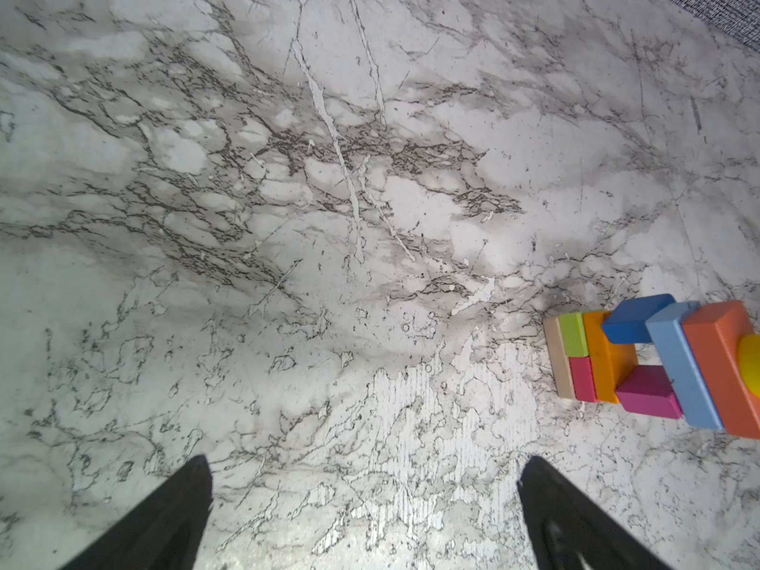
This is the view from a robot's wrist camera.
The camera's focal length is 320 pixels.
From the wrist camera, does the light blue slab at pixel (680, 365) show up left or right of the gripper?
right
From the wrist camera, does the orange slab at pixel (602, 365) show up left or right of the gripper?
right
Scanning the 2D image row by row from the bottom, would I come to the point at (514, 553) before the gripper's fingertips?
yes
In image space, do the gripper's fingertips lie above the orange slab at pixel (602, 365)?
no
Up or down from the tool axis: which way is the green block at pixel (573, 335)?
down
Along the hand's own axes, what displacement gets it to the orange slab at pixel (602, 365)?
16.5 cm right; 5.2 cm down; 11.2 cm forward
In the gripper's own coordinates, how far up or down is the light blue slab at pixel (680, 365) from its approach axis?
2.5 cm down
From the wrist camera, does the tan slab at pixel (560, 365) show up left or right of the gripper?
right
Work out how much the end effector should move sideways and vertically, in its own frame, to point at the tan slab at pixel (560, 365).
15.2 cm right; 6.9 cm down
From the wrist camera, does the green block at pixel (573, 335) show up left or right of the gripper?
right
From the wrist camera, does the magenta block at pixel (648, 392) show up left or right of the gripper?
right
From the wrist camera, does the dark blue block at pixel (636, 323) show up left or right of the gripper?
right
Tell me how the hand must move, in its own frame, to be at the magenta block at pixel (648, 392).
17.5 cm right; 5.1 cm down; 8.5 cm forward
